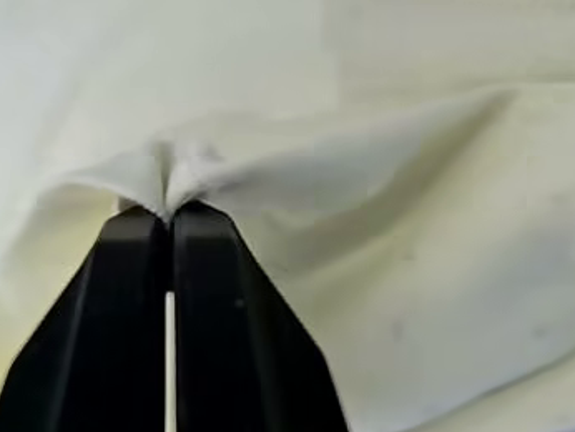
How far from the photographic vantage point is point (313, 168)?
0.107 m

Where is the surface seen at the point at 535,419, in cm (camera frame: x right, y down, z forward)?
(4.9, 4.1, 11.2)

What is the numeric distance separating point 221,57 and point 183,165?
0.045 metres

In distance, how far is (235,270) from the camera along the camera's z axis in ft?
0.232

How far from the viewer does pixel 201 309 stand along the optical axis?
0.064m

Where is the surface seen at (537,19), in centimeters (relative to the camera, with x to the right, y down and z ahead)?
(5.4, -4.4, 12.1)

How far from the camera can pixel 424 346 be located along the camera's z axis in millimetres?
113

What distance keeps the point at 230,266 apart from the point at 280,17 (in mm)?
89

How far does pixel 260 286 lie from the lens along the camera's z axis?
70 millimetres

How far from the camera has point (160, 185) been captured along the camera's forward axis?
0.336 feet

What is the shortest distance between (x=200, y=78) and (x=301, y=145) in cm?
4.4

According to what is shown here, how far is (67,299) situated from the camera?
6.5 cm

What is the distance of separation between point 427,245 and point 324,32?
0.201 feet

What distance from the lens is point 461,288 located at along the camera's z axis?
0.111 metres

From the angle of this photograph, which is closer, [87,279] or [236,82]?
[87,279]

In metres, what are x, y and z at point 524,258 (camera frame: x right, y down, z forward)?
(0.046, 0.008, 0.109)

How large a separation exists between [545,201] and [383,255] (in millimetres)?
32

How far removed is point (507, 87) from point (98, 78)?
105 mm

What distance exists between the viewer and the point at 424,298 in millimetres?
112
